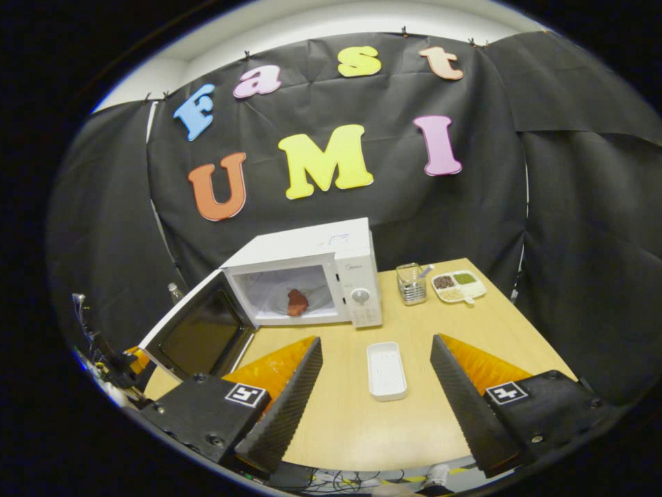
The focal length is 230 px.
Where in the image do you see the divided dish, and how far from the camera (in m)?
[458, 285], 0.599 m

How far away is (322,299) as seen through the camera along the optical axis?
2.157ft

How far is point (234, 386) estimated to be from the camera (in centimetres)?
7.0

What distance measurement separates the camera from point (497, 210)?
756mm

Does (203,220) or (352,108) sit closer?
(352,108)

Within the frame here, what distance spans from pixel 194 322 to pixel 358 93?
1.07 metres

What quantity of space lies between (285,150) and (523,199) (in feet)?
3.62

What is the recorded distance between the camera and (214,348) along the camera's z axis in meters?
0.45

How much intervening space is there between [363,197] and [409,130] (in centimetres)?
38.2

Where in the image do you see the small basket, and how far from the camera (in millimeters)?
[412,282], 594 millimeters

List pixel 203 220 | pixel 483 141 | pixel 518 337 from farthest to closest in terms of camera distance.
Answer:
pixel 203 220, pixel 483 141, pixel 518 337

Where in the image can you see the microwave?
[311, 279]

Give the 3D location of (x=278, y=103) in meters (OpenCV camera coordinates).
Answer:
(-0.267, -0.716, 0.753)

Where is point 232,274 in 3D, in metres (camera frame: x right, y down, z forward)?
(-0.274, 0.077, 0.557)

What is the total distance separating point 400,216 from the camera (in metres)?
0.86

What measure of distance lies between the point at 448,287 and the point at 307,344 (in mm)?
609

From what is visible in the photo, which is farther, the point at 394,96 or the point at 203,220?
the point at 203,220

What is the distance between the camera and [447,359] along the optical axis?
92 millimetres

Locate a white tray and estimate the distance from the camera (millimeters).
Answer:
(387, 370), 380 millimeters

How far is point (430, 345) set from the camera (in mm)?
424

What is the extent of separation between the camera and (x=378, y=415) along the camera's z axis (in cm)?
28.2
